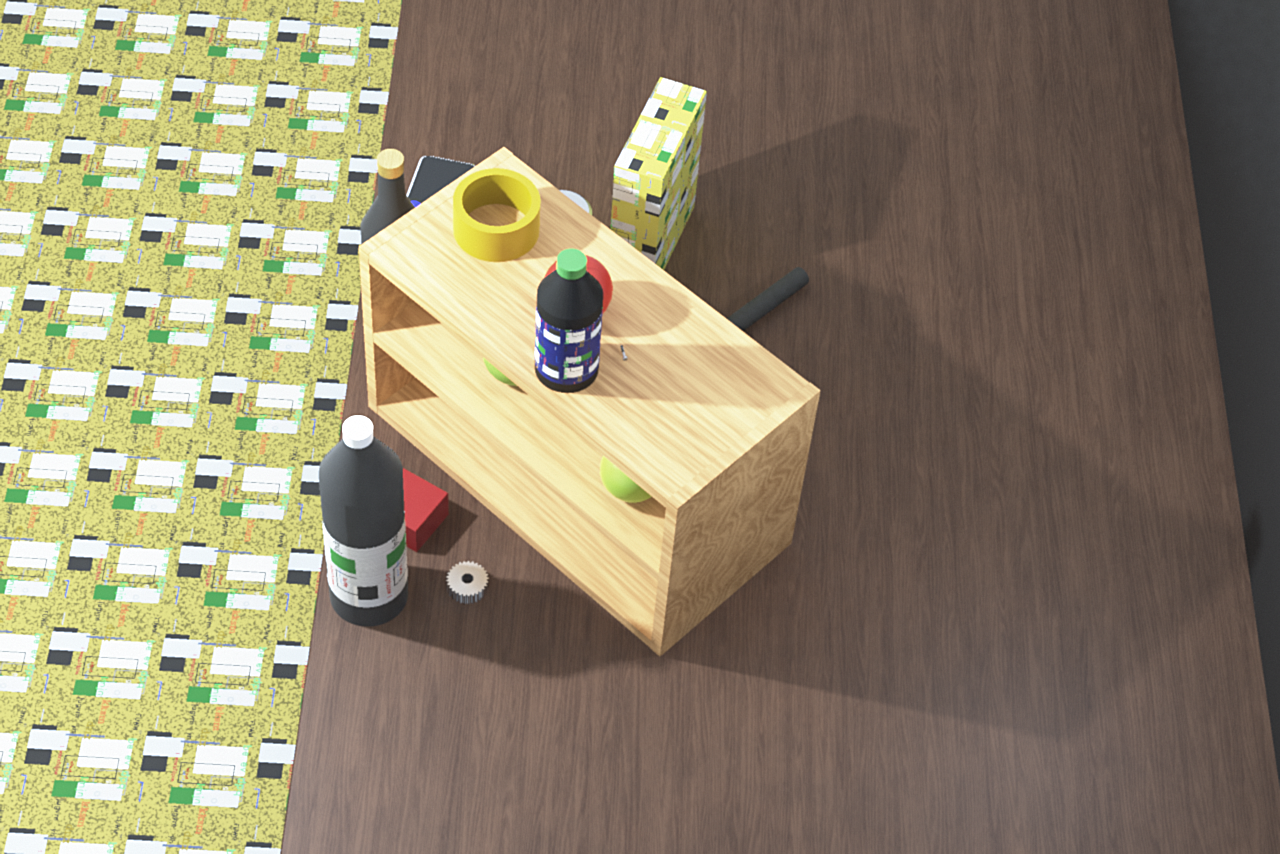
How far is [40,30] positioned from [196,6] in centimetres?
29.2

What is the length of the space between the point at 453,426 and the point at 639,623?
345 millimetres

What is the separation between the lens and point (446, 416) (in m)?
2.78

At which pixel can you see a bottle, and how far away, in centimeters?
(364, 526), 245.7 centimeters

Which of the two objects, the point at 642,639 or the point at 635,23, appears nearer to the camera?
the point at 642,639

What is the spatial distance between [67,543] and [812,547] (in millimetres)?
1487

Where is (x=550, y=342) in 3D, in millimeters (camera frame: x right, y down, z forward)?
(-92, -86, 2403)

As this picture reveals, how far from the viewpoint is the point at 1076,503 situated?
9.087ft

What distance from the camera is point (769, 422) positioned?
245.4 centimetres

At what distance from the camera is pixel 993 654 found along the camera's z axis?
8.653 ft

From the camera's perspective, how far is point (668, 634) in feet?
8.49

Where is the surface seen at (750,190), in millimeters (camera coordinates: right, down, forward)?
(143, -306, 3042)

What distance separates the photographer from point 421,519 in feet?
8.70

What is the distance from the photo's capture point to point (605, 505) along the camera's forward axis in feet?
8.35

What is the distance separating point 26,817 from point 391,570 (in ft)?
3.78

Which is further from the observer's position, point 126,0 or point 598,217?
point 126,0

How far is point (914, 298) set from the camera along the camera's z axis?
2947 millimetres

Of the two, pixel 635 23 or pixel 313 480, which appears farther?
pixel 313 480
